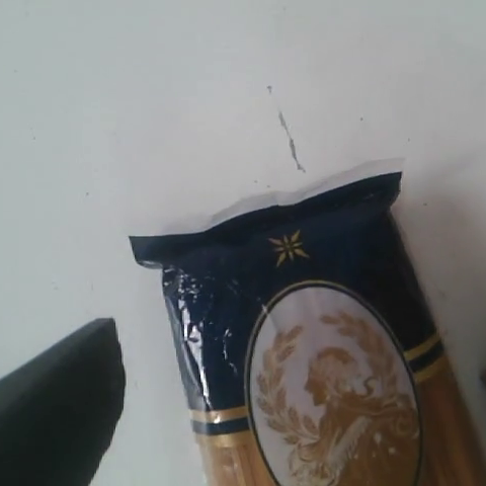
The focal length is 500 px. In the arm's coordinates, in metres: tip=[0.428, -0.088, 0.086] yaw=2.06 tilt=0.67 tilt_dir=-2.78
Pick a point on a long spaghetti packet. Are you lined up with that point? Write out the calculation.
Long spaghetti packet: at (318, 380)
Going straight down, the gripper lands at: (301, 359)
Offset right in the picture ≈ 0.005 m
Offset up in the picture ≈ -0.006 m
Picture right, in the arm's axes = (cos(yaw), sin(yaw)) = (cos(2.06), sin(2.06)) = (-0.470, 0.883)
Picture up, in the arm's axes = (-sin(yaw), cos(yaw)) = (-0.883, -0.470)
Move = offset right × picture right + offset up × picture up = 0.005 × (-0.470, 0.883) + (-0.006) × (-0.883, -0.470) = (0.003, 0.007) m
Goal = tip + move = (0.428, -0.088) + (0.003, 0.007) = (0.431, -0.081) m
Distance to move = √(0.003² + 0.007²) = 0.008 m
Lined up (within 0.02 m)? 0.008 < 0.02, so yes
